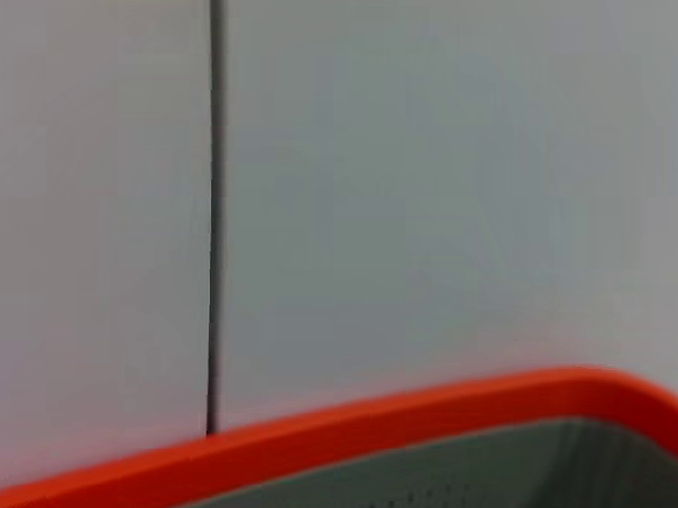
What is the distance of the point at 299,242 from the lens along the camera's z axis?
251mm

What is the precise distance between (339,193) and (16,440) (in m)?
0.141

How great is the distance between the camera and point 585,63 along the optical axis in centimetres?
27.8

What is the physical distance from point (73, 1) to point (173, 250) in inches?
3.23

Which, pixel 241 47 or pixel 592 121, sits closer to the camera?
pixel 241 47

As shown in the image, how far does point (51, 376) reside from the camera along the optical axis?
22.9 centimetres

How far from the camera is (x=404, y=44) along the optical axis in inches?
9.37

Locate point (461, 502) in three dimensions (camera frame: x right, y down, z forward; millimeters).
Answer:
(60, 122, 337)

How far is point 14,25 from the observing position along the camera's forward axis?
0.183 metres

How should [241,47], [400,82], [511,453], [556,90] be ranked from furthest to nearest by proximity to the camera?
[511,453] → [556,90] → [400,82] → [241,47]

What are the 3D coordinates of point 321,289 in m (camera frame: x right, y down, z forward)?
(-0.007, 0.014, 0.265)

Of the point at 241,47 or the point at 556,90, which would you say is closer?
the point at 241,47

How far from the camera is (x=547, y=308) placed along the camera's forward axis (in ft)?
1.081

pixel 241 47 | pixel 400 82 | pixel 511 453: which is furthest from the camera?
pixel 511 453

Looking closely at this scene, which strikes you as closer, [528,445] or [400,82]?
[400,82]

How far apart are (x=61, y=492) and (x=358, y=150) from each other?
0.158m

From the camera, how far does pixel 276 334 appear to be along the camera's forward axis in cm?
26.4

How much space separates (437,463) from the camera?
31.9cm

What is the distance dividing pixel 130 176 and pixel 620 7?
0.656 ft

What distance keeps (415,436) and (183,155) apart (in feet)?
0.545

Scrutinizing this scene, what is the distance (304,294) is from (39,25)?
0.421ft

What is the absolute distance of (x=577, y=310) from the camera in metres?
0.340

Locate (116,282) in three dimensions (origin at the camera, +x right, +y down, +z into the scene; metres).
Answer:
(-0.074, 0.009, 0.226)
